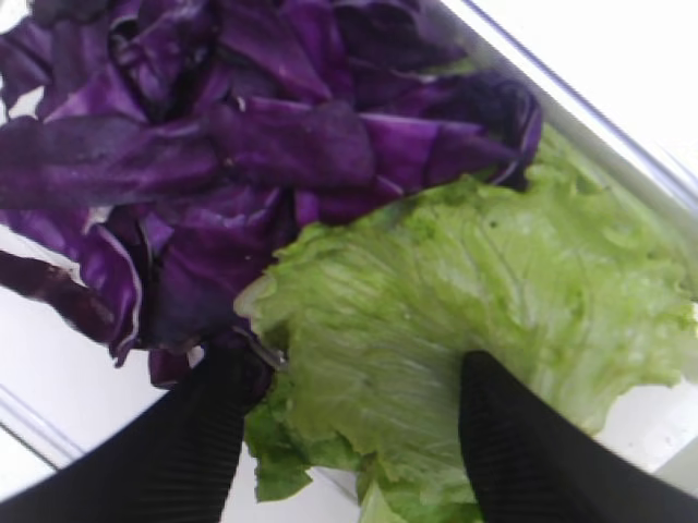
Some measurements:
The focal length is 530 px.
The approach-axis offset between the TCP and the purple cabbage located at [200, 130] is 20 millimetres.
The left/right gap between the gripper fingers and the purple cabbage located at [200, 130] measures 34 millimetres to the left.
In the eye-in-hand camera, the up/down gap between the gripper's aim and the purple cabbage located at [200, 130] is 48 millimetres up.
